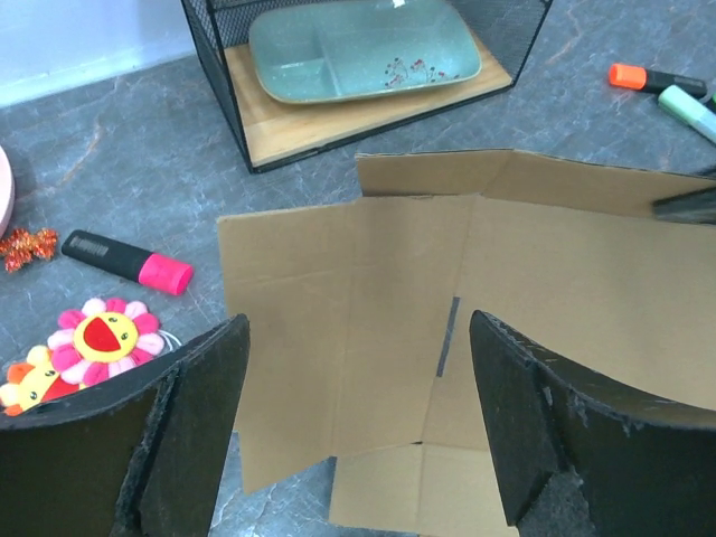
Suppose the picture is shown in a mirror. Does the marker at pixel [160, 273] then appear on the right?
yes
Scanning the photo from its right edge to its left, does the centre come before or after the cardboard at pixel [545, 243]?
after
